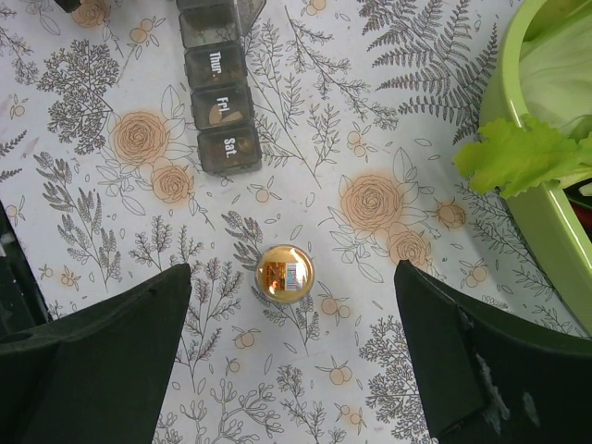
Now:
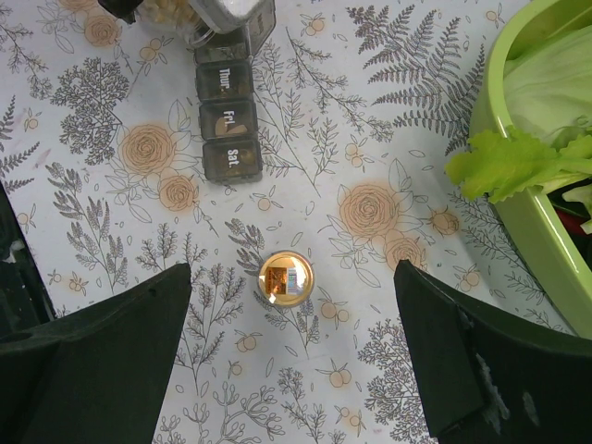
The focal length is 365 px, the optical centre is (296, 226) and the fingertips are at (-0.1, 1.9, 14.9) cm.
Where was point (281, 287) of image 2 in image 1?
[280, 282]
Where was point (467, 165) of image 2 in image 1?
[478, 156]
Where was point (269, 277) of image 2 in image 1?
[267, 272]
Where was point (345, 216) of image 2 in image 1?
[347, 209]
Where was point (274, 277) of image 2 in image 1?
[272, 273]
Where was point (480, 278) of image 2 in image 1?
[487, 274]
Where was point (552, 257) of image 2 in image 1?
[565, 254]
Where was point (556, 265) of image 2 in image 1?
[569, 261]
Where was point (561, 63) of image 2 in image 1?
[583, 45]
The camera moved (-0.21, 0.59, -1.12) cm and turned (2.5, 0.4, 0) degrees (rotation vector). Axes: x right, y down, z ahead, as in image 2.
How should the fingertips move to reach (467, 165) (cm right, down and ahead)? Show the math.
Same point in image 1: (478, 156)
Lens distortion: small
With the camera's turn undone = (478, 156) rotated by (-2.5, -0.4, 0) degrees = (474, 173)
Disparity in y = 173 - 165 = 8 px, too small to triangulate
Depth by eye: about 20.3 cm
Right of the camera = (x - centre x) * depth / focal length = (467 - 296) * 20.3 / 365 = 9.5 cm
Down from the camera = (y - centre y) * depth / focal length = (165 - 226) * 20.3 / 365 = -3.4 cm
From the fingertips = (right, down, depth) - fingertips = (9.5, -3.4, 20.3) - (-0.1, 1.9, 14.9) = (9.6, -5.3, 5.4) cm
Between the fingers? no
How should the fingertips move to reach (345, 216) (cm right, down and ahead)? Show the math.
Same point in image 1: (347, 209)
Lens distortion: small
With the camera's turn undone = (347, 209) rotated by (-2.5, -0.4, 0) degrees = (344, 225)
Disparity in y = 225 - 216 = 9 px, too small to triangulate
Depth by eye: about 26.6 cm
Right of the camera = (x - centre x) * depth / focal length = (345 - 296) * 26.6 / 365 = 3.6 cm
Down from the camera = (y - centre y) * depth / focal length = (216 - 226) * 26.6 / 365 = -0.7 cm
From the fingertips = (right, down, depth) - fingertips = (3.6, -0.7, 26.6) - (-0.1, 1.9, 14.9) = (3.7, -2.6, 11.7) cm
Between the fingers? no
